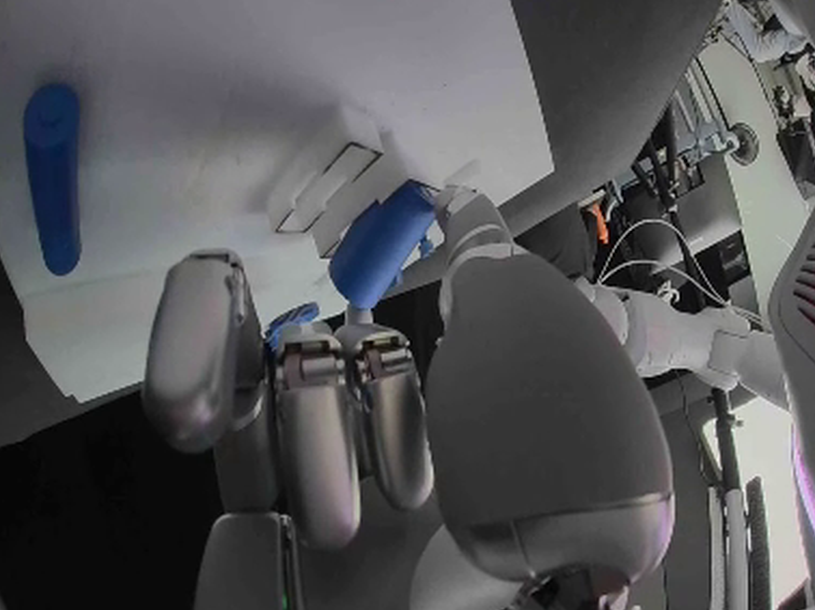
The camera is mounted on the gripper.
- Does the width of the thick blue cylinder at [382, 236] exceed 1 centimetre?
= yes
